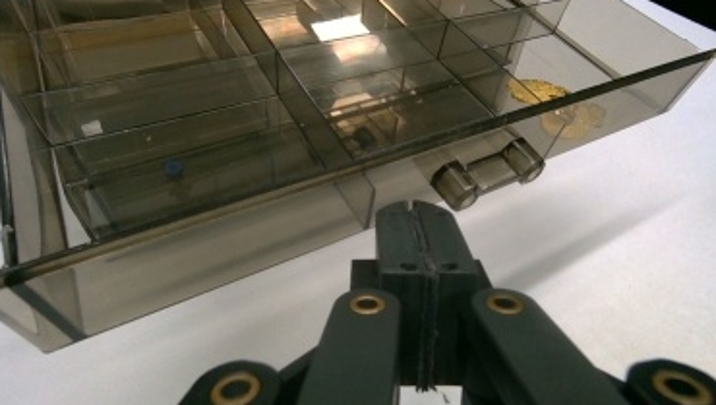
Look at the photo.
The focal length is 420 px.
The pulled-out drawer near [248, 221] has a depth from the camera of 7.6 centimeters.
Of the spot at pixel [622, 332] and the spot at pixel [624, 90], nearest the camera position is the spot at pixel [624, 90].
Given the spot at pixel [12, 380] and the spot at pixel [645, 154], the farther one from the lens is the spot at pixel [645, 154].
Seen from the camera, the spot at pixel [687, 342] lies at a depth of 17.3 centimeters.
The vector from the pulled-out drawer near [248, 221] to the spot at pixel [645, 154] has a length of 27.4 centimeters.
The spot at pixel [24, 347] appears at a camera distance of 15.6 centimeters.
